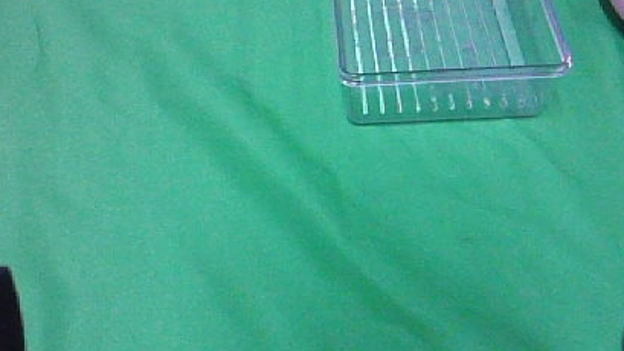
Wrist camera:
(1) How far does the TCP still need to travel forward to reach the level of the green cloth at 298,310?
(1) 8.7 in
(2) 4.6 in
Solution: (1) 8.7 in
